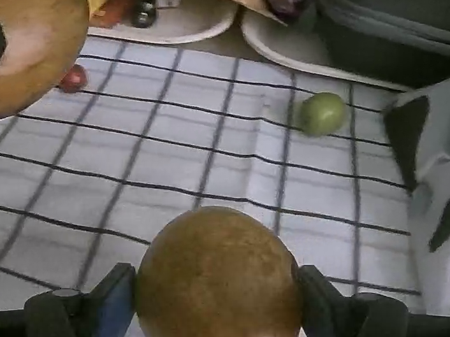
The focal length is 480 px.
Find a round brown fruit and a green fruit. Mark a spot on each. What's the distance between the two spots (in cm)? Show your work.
Round brown fruit: pixel (217, 295), depth ~ 12.2 cm
Green fruit: pixel (323, 114), depth ~ 31.3 cm
Difference across the image ~ 9.7 cm
Depth difference = 31.3 - 12.2 = 19.1 cm
Straight-line distance = sqrt(difference across the image**2 + depth difference**2) = sqrt(9.7**2 + 19.1**2) = 21.4 cm
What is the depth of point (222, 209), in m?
0.15
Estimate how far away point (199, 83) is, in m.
0.36
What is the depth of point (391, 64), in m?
0.33
